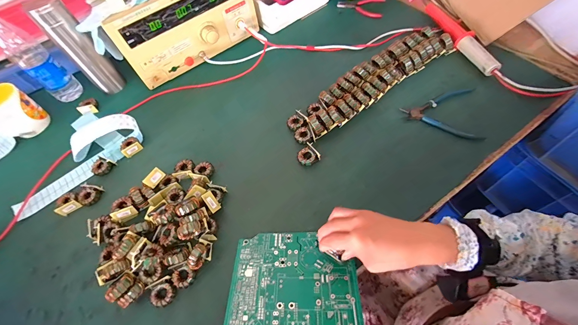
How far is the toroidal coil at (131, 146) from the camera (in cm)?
54.3
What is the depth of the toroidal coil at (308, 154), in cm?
48.4
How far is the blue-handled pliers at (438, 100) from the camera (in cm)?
52.2
